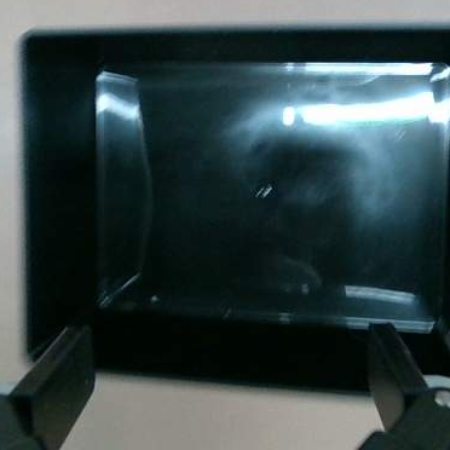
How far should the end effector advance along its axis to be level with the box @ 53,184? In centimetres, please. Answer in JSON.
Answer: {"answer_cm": 21.0}
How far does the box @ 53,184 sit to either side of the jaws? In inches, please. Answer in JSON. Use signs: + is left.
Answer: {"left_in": 6.0}
